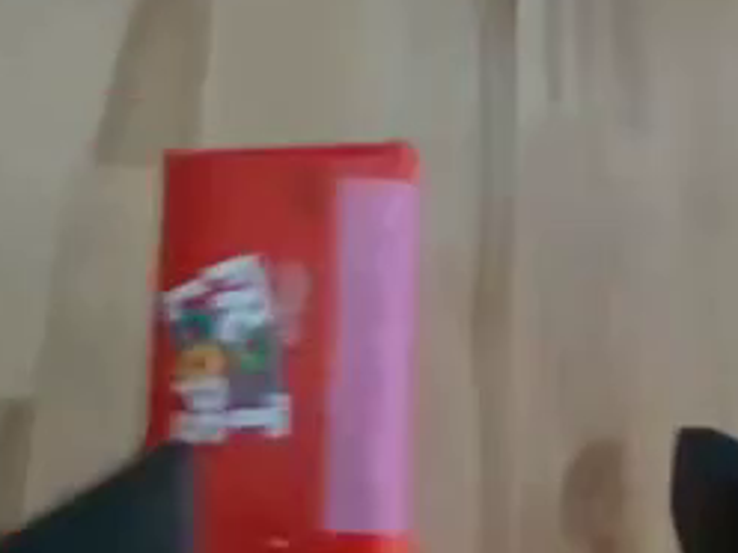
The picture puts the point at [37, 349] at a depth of 27cm.
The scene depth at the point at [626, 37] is 29cm.
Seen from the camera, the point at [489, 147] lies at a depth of 28cm.
